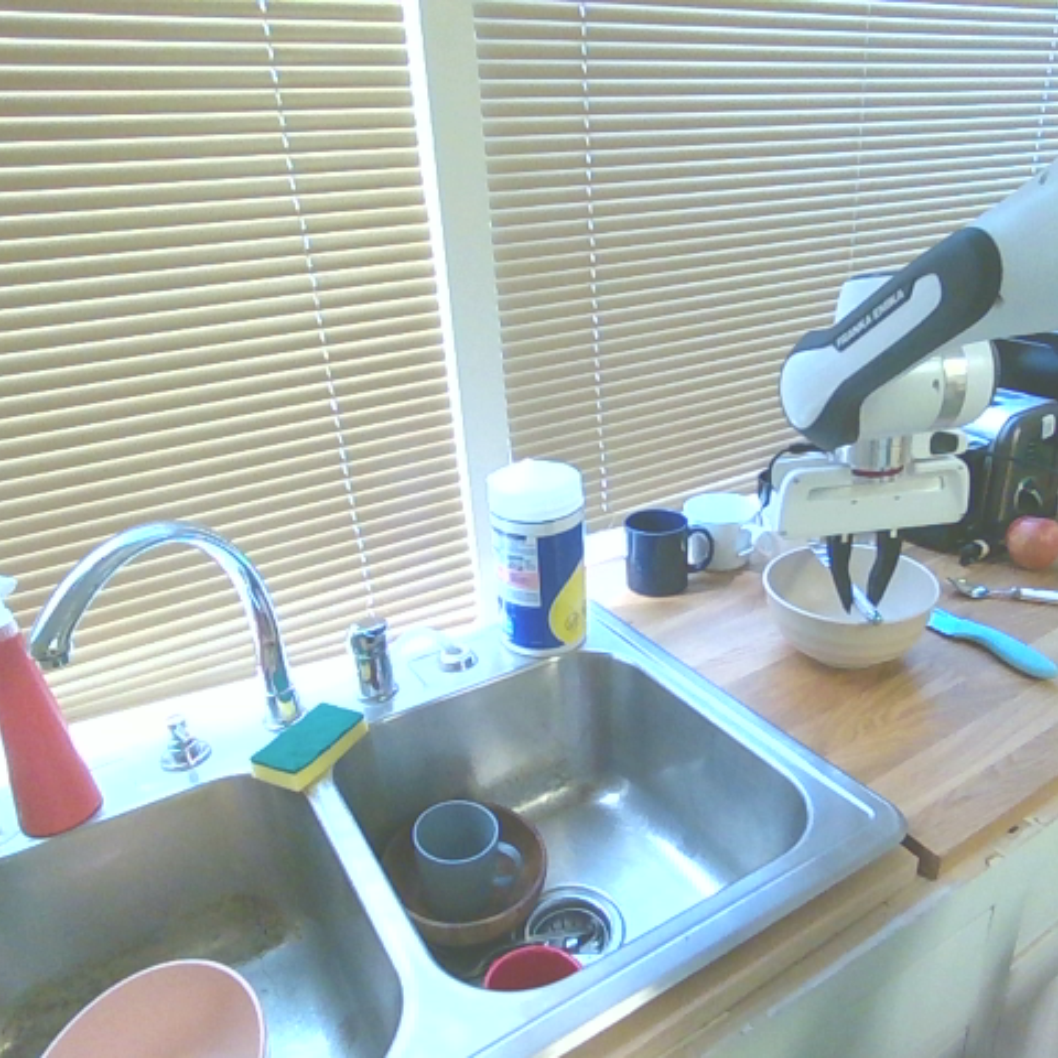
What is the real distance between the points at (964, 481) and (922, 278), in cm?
34.6
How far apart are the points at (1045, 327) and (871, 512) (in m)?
0.339
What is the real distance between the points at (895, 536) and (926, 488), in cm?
5.9
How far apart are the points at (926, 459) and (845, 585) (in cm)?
15.3
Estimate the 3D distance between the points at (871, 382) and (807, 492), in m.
0.229
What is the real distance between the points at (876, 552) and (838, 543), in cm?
5.3
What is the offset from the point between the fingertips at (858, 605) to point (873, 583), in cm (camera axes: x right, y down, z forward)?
1.4, -2.4, -0.7
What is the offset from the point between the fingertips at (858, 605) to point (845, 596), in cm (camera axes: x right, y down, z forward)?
-2.0, -1.1, -1.8
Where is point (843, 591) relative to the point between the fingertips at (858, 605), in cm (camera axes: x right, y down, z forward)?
-2.3, -1.6, -2.0
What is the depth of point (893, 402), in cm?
69.6
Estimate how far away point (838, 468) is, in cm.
84.9
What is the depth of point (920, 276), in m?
0.576
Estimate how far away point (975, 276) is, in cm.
53.6
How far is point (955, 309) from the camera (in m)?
0.552
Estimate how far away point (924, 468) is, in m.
0.844
